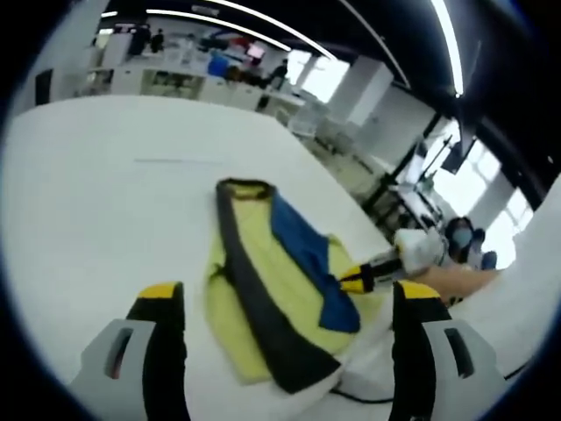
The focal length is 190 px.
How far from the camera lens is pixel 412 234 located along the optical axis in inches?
10.17

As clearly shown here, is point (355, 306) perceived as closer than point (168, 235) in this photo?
No

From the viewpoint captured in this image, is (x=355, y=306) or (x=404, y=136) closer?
(x=355, y=306)

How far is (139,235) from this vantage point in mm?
235

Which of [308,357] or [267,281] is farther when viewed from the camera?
[267,281]

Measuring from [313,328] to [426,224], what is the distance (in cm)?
56.9

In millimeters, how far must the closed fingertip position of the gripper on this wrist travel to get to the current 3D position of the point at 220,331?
166

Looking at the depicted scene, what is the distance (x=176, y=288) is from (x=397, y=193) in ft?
2.435

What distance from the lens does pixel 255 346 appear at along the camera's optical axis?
8.00 inches

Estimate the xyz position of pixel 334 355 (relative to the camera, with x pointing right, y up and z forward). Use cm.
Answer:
(8.0, -25.5, 23.4)

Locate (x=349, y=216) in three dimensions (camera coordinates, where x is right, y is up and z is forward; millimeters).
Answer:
(210, -35, 610)

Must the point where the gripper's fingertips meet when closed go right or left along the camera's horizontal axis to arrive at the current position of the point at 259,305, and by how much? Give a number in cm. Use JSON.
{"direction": "left", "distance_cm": 3.8}

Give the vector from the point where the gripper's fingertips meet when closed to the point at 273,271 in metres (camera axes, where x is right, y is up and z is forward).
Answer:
(-0.023, -0.066, 0.193)

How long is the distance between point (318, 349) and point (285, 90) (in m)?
3.844

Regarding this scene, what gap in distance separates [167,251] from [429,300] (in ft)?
1.067

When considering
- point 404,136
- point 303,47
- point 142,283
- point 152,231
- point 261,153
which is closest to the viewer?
point 142,283

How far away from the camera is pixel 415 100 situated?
129.47 inches

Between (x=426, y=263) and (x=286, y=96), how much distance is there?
3177 mm

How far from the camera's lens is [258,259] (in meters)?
0.323

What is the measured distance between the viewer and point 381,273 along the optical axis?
302 millimetres

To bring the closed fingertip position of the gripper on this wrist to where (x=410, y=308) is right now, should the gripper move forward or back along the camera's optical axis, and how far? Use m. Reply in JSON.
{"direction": "back", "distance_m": 0.053}

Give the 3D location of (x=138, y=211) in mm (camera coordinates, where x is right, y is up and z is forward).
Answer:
(-272, -11, 261)

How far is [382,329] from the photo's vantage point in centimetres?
31.1

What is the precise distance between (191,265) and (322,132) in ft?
11.777

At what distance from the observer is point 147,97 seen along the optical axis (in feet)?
1.972

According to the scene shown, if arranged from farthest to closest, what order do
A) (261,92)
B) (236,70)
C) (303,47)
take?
(303,47) > (261,92) > (236,70)

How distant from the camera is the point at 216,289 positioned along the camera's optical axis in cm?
24.2
